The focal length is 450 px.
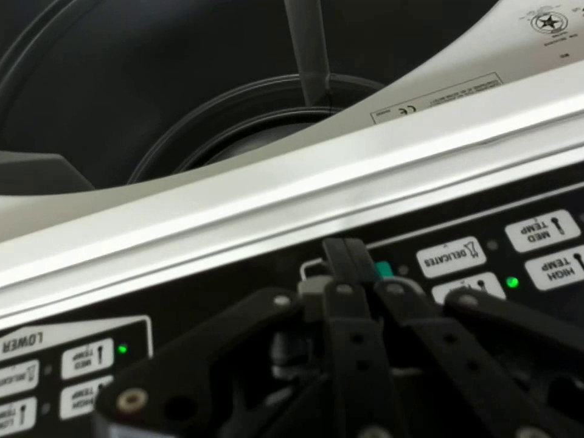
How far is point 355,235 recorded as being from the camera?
193 millimetres

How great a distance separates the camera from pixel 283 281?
0.188m

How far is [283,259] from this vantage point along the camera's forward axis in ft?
0.632

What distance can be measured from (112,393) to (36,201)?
21.5 centimetres

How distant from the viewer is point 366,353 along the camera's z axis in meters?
0.094

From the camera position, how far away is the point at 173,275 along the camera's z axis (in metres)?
0.197

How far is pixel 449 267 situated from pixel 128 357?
0.134 metres

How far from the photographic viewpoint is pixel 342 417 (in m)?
0.074

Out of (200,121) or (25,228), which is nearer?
(25,228)

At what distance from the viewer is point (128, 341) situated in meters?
0.185

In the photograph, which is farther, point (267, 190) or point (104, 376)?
point (267, 190)

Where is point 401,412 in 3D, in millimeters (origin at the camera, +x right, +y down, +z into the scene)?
(18, 32, 75)

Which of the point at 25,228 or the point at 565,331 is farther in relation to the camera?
the point at 25,228

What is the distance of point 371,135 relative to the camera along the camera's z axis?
0.700 ft

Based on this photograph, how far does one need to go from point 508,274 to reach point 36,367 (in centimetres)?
19.6

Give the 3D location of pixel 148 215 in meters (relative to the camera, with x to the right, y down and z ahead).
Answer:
(-0.070, -0.002, 0.213)

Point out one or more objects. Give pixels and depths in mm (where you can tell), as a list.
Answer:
- open dark drum [129,91]: 765 mm
- teal button [383,270]

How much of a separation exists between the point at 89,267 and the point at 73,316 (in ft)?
0.080
